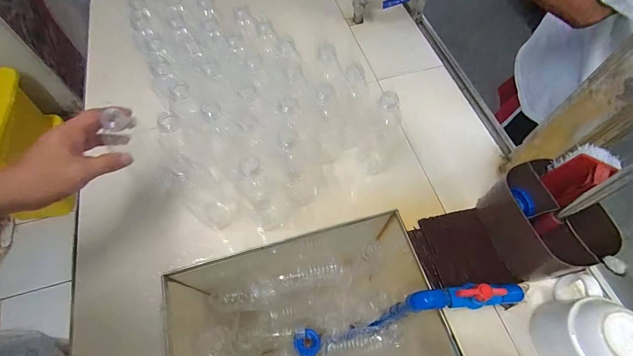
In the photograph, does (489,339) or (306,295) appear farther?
(306,295)

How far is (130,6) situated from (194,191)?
1.091 feet

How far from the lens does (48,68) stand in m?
1.31

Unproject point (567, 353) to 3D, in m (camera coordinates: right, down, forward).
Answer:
(0.343, 0.239, 0.433)

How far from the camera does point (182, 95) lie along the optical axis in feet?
1.47

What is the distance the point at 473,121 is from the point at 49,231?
1.72 meters

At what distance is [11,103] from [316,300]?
4.631 feet

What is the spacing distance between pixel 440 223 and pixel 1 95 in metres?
1.63

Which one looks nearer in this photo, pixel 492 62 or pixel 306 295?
pixel 306 295

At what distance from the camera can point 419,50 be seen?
77.4cm

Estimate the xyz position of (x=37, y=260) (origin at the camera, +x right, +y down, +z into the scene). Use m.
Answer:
(-1.188, 0.350, 1.352)

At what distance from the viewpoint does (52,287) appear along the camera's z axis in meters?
1.30

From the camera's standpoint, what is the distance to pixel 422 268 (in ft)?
1.66

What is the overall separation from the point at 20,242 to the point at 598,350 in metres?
1.91

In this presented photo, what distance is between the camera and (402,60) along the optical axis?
804 millimetres

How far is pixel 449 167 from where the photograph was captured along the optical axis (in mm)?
626

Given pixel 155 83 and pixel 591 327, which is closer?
pixel 591 327

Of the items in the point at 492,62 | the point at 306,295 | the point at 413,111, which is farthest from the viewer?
the point at 492,62

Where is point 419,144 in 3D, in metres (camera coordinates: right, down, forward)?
(0.216, -0.071, 0.665)

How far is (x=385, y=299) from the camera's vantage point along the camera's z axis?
0.69 meters

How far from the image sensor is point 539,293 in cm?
52.4

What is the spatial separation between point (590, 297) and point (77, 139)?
2.178 ft

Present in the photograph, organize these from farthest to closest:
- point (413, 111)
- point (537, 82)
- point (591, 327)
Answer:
point (537, 82) > point (413, 111) > point (591, 327)
